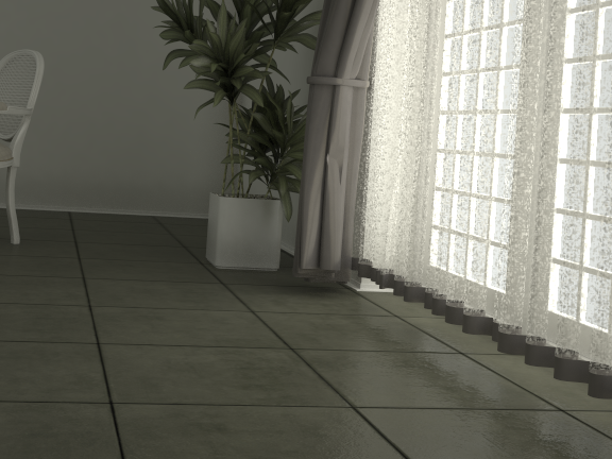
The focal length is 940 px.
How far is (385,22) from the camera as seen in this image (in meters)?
3.98

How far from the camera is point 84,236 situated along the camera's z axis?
5491 millimetres

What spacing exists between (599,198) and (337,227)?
1.69 metres

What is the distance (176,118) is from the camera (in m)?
7.03

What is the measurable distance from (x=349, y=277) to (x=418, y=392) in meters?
1.55

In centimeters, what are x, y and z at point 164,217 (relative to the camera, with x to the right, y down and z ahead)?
(-106, -9, 700)

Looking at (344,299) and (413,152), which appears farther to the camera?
(344,299)

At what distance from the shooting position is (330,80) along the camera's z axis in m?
4.01

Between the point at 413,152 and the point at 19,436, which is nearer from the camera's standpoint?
the point at 19,436

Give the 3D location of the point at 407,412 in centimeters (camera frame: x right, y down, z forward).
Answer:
(25, 46, 249)

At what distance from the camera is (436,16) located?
3450 millimetres

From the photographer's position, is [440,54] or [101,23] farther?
[101,23]

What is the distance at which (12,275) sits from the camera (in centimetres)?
397

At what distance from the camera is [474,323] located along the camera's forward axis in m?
3.07

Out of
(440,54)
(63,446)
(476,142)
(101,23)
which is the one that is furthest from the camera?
(101,23)

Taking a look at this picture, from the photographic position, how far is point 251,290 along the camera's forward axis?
411cm

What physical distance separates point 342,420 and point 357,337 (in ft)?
3.22

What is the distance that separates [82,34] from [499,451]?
534cm

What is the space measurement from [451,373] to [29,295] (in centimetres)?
162

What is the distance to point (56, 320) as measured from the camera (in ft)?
10.4

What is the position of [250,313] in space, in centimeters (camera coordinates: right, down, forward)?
(-21, 32, 359)

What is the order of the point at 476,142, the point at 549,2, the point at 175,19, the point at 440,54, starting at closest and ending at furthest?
the point at 549,2
the point at 476,142
the point at 440,54
the point at 175,19

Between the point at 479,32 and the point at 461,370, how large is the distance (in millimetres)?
1076
